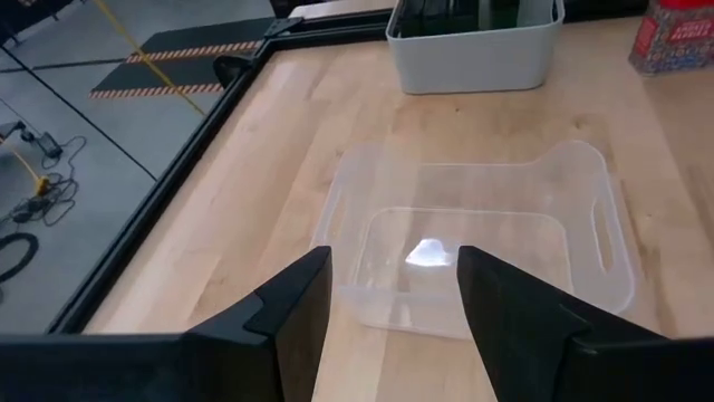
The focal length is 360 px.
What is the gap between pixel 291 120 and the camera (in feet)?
1.66

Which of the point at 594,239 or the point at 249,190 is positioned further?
the point at 249,190

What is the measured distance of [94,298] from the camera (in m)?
0.36

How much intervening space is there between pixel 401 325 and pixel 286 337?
0.24 metres

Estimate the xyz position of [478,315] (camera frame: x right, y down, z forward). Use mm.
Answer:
(30, 28, 91)

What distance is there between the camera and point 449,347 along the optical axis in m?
0.27

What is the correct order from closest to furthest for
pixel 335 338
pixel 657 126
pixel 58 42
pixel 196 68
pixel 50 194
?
pixel 335 338
pixel 657 126
pixel 50 194
pixel 196 68
pixel 58 42

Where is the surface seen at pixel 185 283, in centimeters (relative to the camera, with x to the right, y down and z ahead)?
(-17.5, 7.9, 36.2)

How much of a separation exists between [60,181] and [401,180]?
8.148 ft

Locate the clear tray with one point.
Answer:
[480,241]

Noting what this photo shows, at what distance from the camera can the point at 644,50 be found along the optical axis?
0.40 m

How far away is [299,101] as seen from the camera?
53.0 centimetres

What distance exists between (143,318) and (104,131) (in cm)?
261.2

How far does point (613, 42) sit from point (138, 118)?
267.2 centimetres

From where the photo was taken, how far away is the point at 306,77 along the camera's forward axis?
56.9cm

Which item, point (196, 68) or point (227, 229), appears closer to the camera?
point (227, 229)

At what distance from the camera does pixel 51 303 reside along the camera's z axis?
151.0 centimetres

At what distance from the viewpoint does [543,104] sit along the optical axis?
1.360 feet
